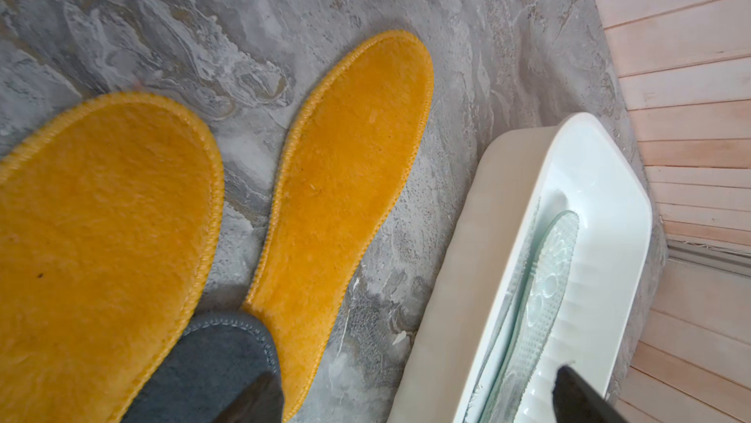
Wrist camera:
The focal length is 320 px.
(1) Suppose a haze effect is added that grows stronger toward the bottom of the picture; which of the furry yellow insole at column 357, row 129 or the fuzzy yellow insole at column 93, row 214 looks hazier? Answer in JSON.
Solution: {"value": "the fuzzy yellow insole"}
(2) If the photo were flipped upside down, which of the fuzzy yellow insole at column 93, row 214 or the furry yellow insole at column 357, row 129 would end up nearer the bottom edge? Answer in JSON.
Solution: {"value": "the furry yellow insole"}
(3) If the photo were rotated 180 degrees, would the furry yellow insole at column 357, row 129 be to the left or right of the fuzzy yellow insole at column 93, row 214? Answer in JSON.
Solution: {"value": "left"}
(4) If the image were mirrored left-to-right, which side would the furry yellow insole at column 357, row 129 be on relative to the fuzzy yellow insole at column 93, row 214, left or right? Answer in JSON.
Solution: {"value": "left"}
